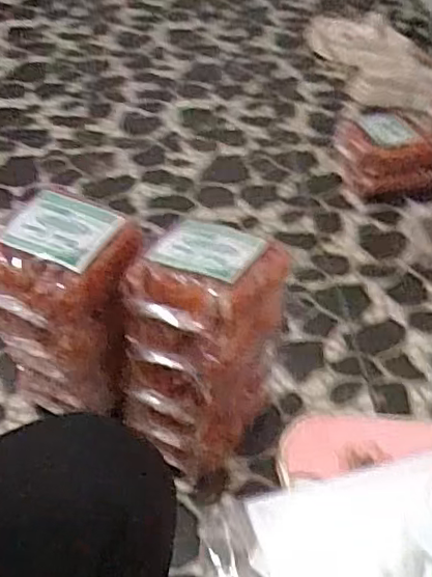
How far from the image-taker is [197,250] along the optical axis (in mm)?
634

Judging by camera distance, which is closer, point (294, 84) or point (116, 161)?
point (116, 161)

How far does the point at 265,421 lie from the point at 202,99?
2.406 feet

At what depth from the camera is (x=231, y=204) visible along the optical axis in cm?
113.0

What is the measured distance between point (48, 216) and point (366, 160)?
27.67 inches

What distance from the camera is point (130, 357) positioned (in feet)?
2.196

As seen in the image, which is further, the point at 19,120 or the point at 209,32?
the point at 209,32

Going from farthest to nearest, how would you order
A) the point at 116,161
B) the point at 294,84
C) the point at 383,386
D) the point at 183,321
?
the point at 294,84, the point at 116,161, the point at 383,386, the point at 183,321

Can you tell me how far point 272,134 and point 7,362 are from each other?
2.308ft

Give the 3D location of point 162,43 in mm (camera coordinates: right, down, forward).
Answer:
(-118, -528, 1455)

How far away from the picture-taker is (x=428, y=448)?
53.2 centimetres

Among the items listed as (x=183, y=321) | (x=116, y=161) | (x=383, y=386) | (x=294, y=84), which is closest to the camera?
(x=183, y=321)

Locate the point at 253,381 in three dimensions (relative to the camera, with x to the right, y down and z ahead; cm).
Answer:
(4.4, 10.9, 74.9)

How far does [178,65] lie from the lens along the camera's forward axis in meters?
1.407

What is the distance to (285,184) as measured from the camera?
1.181 m

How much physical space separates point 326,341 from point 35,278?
1.568 ft

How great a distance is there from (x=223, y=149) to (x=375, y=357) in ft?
1.692

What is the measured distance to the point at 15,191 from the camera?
3.540ft

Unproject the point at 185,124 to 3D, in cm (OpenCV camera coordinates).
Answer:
(-5.9, -31.6, 128.7)

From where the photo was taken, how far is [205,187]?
1170 millimetres

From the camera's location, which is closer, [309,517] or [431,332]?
[309,517]

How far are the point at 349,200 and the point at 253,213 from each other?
0.637ft

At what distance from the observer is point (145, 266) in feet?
2.016
